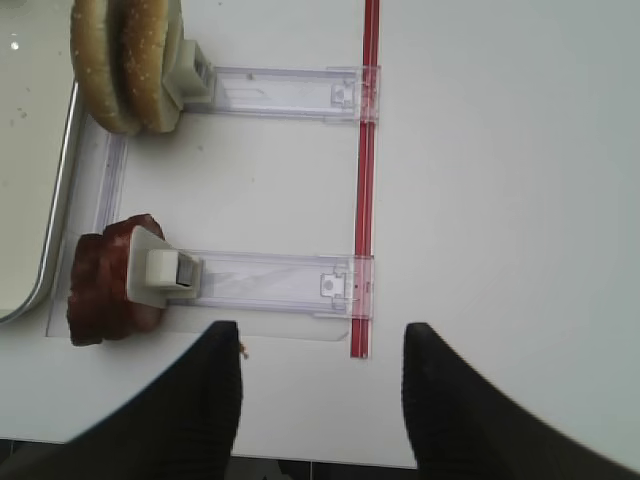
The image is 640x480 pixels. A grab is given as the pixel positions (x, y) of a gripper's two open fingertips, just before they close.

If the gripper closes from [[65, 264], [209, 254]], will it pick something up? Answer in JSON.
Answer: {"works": true}

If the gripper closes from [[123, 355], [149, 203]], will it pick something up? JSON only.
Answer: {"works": true}

